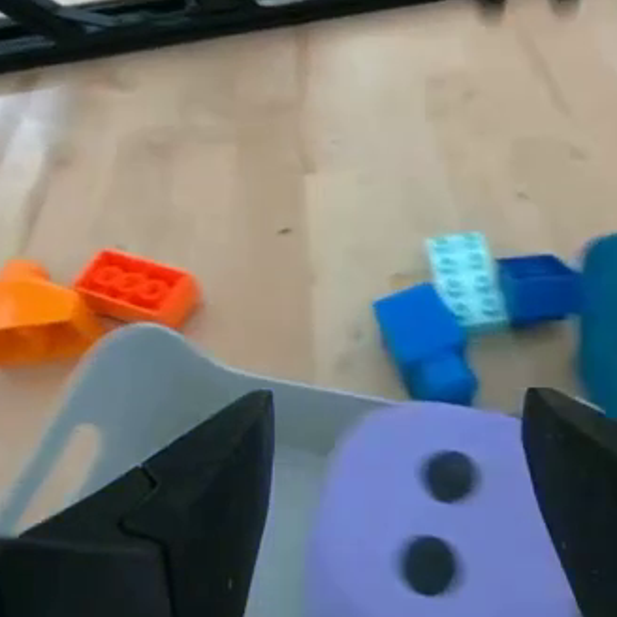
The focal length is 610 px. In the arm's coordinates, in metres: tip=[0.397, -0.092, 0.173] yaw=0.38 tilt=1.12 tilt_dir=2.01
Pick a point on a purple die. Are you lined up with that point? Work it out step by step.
Purple die: at (433, 569)
Where the gripper would land if lowered vertically: (412, 576)
Offset right in the picture: about 0.006 m
Offset up in the picture: about 0.002 m
Picture right, in the arm's axes = (cos(yaw), sin(yaw)) = (cos(0.38), sin(0.38)) = (0.929, 0.371)
Picture up, in the arm's axes = (-sin(yaw), cos(yaw)) = (-0.371, 0.929)
Move = offset right * picture right + offset up * picture up = 0.006 * (0.929, 0.371) + 0.002 * (-0.371, 0.929) = (0.005, 0.004) m
Goal = tip + move = (0.397, -0.092) + (0.005, 0.004) = (0.402, -0.088) m
Length of the move = sqrt(0.005^2 + 0.004^2) = 0.006 m
Lined up (within 0.02 m)? 0.006 < 0.02, so yes
